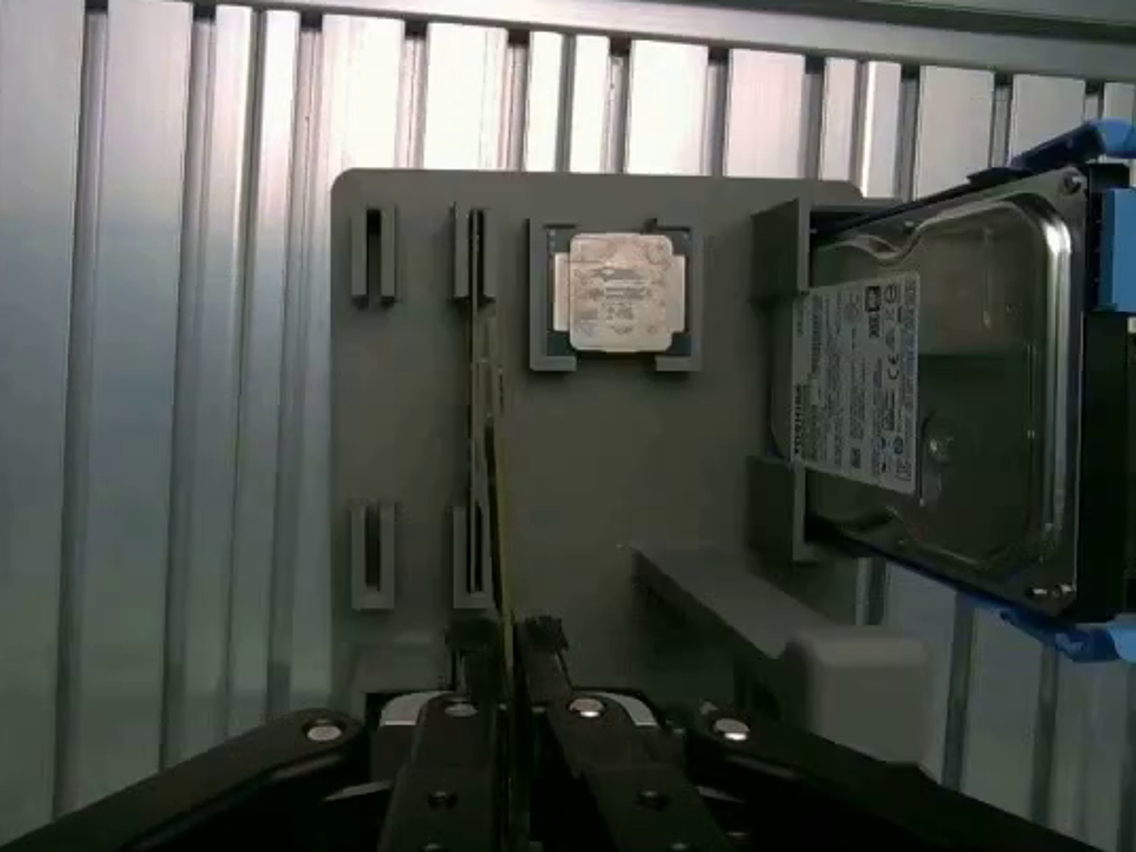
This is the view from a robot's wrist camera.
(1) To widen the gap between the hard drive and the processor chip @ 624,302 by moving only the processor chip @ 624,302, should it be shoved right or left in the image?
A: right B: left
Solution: B: left
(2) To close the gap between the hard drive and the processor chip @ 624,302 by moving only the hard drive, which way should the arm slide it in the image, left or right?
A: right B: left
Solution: B: left
